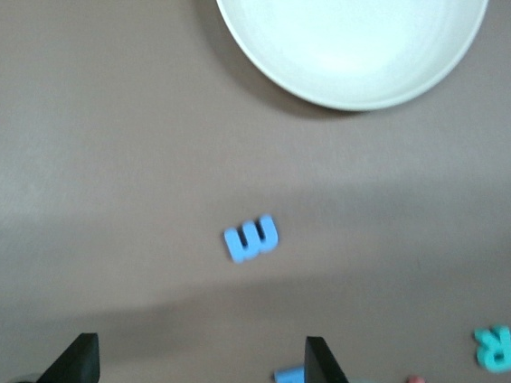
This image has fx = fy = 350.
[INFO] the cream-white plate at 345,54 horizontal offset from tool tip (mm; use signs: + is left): -100
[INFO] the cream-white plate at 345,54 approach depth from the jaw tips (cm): 11.1
